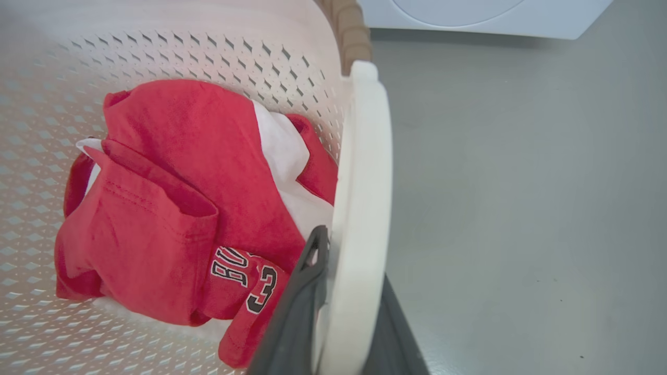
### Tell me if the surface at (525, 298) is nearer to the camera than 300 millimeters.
yes

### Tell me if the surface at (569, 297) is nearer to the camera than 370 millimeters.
yes

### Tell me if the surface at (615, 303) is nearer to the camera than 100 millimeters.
no

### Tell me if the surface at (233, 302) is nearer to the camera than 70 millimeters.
no

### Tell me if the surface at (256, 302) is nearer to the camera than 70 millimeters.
no

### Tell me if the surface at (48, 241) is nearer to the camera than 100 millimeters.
no

